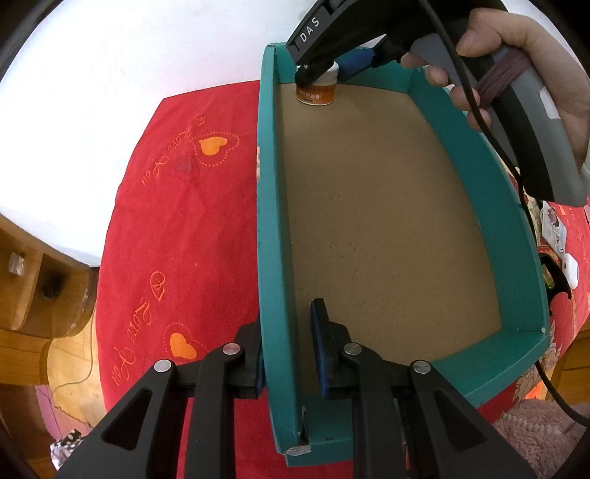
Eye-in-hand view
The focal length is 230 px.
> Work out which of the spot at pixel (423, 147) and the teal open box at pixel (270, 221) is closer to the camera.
The teal open box at pixel (270, 221).
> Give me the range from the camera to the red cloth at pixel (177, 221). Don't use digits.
Sixteen centimetres.
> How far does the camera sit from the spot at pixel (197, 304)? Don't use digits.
Fourteen centimetres.
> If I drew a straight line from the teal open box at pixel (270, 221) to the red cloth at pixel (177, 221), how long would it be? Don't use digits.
Ten centimetres.
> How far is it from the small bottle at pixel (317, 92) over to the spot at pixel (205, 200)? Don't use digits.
Fifteen centimetres.
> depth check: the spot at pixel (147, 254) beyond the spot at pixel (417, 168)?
No.
